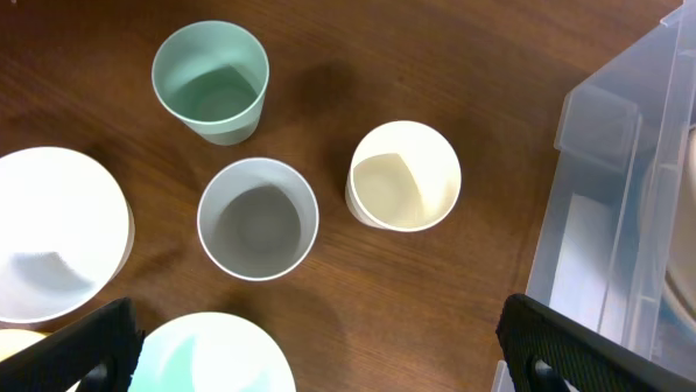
- Putting the white plastic cup at <405, 170> into the spot the mint-green cup at <210, 65> currently occupies means moving it which way in the image, right or left?
= left
- A list of the two items meant to run from left to right was accidentally written right to left. Which item heads that mistaken list, the white plastic cup at <405, 170> or the mint-green cup at <210, 65>?
= the white plastic cup
